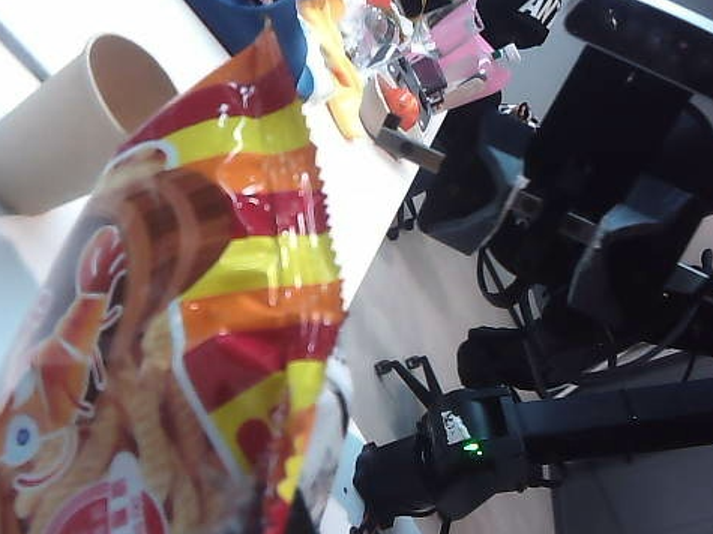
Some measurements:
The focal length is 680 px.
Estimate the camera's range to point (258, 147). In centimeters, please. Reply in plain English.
Point (258, 147) lies at roughly 13.5 cm from the camera.
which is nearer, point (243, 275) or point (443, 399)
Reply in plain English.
The nearer to the camera, of point (243, 275) and point (443, 399), is point (243, 275).
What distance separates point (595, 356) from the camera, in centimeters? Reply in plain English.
The camera's distance to point (595, 356) comes out to 40.8 cm.
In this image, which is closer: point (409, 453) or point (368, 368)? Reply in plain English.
Comparing point (409, 453) with point (368, 368), the nearer to the camera is point (409, 453).
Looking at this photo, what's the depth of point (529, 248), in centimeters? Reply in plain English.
Point (529, 248) has a depth from the camera of 30.7 cm.
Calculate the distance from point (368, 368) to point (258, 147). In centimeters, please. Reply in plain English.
The distance from point (368, 368) to point (258, 147) is 249.6 cm.
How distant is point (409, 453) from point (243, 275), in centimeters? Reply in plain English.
A straight line from point (243, 275) to point (409, 453) would be 48.6 cm long.
